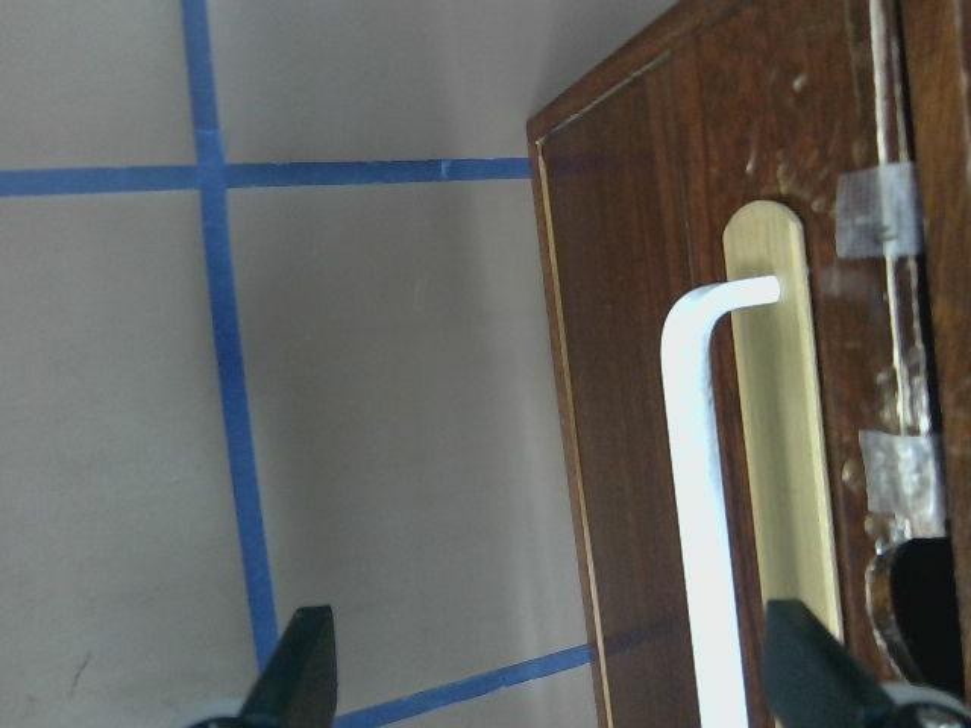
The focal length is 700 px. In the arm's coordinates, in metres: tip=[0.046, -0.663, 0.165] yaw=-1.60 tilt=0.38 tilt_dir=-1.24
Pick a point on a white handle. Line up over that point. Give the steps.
White handle: pixel (686, 337)
Where the gripper would land: (391, 501)
Gap right in the image ≈ 0.049 m
Gap up in the image ≈ 0.064 m
Image right, in the arm's axes = (cos(yaw), sin(yaw)) = (cos(-1.60), sin(-1.60)) = (-0.029, -1.000)
Image up, in the arm's axes = (-sin(yaw), cos(yaw)) = (1.000, -0.029)
Move = gap right × image right + gap up × image up = 0.049 × (-0.029, -1.000) + 0.064 × (1.000, -0.029) = (0.063, -0.051) m
Target = tip + move = (0.046, -0.663) + (0.063, -0.051) = (0.109, -0.714) m
Distance to move = √(0.063² + (-0.051)²) = 0.081 m
Lined up before moving (within 0.02 m)? 0.081 ≥ 0.02, so no
